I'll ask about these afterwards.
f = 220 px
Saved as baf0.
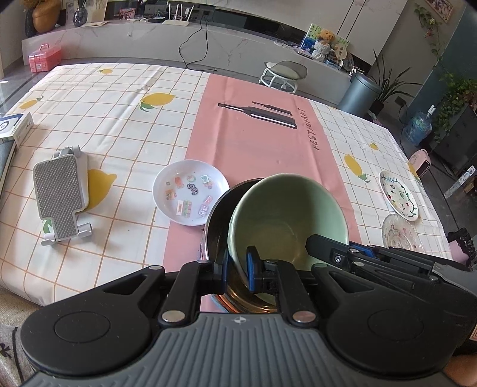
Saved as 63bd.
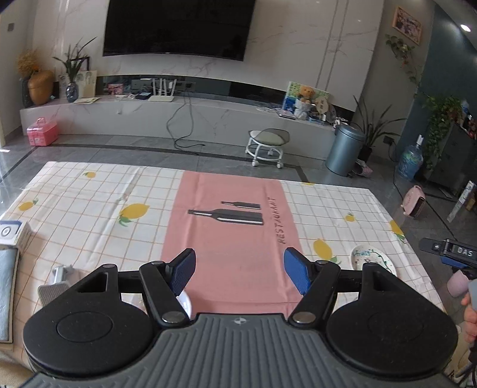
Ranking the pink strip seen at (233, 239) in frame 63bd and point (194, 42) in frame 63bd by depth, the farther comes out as point (194, 42) in frame 63bd.
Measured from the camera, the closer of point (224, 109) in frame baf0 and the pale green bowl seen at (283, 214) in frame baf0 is the pale green bowl seen at (283, 214) in frame baf0.
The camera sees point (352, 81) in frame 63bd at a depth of 169 cm.
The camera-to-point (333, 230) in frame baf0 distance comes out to 17 cm.
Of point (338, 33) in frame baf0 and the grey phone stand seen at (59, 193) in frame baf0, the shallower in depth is the grey phone stand seen at (59, 193) in frame baf0.
